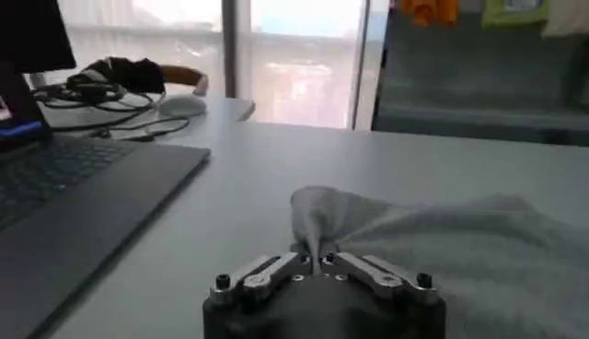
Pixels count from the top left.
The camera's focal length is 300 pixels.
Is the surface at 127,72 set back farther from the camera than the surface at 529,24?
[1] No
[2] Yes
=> [2] Yes
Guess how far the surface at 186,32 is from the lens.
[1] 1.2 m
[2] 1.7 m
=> [2] 1.7 m
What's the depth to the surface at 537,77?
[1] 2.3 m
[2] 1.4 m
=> [2] 1.4 m
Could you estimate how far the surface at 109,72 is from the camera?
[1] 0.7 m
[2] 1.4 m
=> [2] 1.4 m
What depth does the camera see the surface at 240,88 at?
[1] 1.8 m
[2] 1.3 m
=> [1] 1.8 m
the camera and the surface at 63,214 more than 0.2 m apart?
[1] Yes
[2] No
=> [1] Yes
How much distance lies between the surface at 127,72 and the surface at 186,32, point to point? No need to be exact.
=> 0.4 m
